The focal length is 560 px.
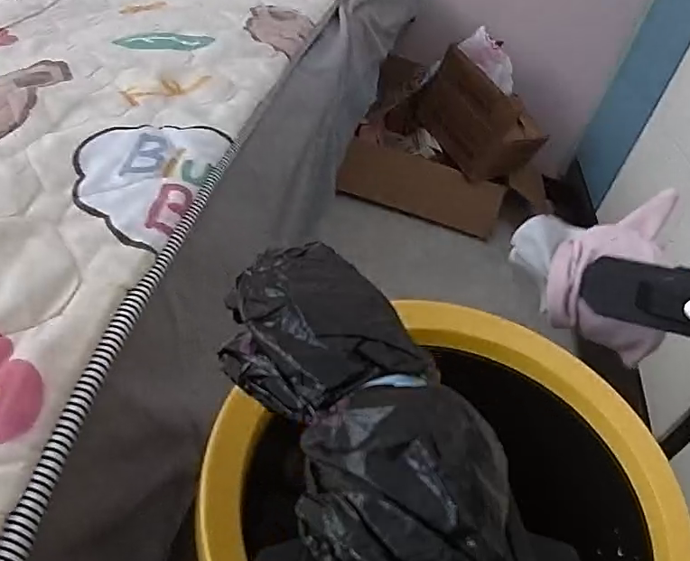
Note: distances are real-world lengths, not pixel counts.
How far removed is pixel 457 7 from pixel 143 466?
59.82 inches

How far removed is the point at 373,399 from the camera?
103mm

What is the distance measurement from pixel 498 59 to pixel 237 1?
2.513 feet

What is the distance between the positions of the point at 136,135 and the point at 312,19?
449 mm

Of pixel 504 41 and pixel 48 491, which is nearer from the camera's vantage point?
pixel 48 491

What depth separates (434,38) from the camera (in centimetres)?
151.6

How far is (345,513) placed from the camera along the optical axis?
0.286 feet

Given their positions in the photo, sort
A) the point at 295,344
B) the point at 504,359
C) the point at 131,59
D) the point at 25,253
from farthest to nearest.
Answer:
1. the point at 131,59
2. the point at 504,359
3. the point at 25,253
4. the point at 295,344

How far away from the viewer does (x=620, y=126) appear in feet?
4.353

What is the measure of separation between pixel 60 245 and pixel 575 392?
0.324 metres

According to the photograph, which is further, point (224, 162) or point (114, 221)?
point (224, 162)

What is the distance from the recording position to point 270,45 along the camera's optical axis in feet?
1.930

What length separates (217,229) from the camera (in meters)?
0.384

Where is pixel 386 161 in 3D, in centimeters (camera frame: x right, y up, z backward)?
(10.3, 30.9, -141.3)

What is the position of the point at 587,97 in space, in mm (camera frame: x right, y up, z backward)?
(708, 579, -1508)

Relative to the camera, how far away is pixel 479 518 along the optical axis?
86mm

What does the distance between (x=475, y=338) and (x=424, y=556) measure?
0.881 feet

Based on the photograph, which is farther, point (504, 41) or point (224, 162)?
point (504, 41)

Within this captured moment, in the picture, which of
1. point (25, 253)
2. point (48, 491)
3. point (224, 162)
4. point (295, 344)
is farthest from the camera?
point (224, 162)

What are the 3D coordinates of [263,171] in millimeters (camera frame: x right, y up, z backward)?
(-72, 96, -477)

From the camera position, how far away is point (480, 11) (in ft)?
4.718

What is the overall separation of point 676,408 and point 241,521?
0.801 metres

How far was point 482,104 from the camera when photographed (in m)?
1.304
